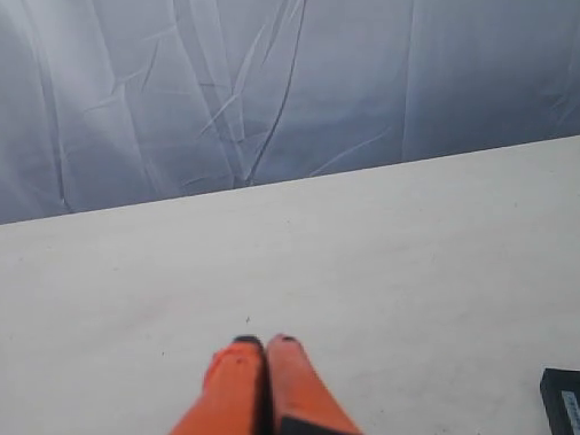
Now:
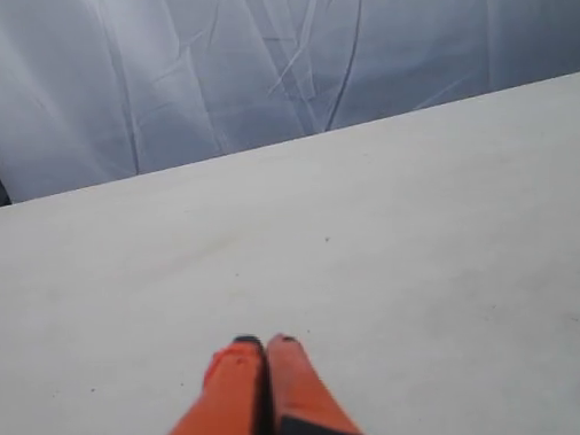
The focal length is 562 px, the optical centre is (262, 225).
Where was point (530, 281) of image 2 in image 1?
[413, 387]
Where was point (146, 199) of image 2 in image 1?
[74, 247]
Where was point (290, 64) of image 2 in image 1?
[223, 109]
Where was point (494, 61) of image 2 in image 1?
[408, 123]
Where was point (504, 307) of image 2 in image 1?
[390, 412]
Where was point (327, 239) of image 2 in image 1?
[247, 319]
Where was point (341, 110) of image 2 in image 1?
[267, 153]
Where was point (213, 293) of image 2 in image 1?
[140, 372]
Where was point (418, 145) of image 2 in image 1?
[335, 217]
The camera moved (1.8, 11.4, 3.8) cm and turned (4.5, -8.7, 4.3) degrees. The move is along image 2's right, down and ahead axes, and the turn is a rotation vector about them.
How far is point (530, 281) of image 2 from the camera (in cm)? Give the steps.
Same point in image 1: (413, 387)
Lens distortion: small
Without the rotation = (413, 387) rotated by (-4.5, 8.7, -4.3) degrees = (529, 431)
Parallax in y = 431 − 281 = 150 px
Pixels from centre = 431 − 225 = 206 px
Depth = (focal length × move down − pixels from centre × move ahead) ÷ parallax = (562 × 11.4 − 206 × 3.8) ÷ 150 = (6406.8 − 782.8) ÷ 150 = 5624 ÷ 150 = 37.5 cm
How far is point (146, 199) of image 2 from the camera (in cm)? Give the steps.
Same point in image 1: (74, 247)
Lens distortion: small
Without the rotation = (74, 247) rotated by (-4.5, 8.7, -4.3) degrees = (168, 300)
Parallax in y = 300 − 199 = 101 px
Pixels from centre = 300 − 225 = 75 px
Depth = (focal length × move down − pixels from centre × move ahead) ÷ parallax = (562 × 11.4 − 75 × 3.8) ÷ 101 = (6406.8 − 285) ÷ 101 = 6121.8 ÷ 101 = 60.6 cm
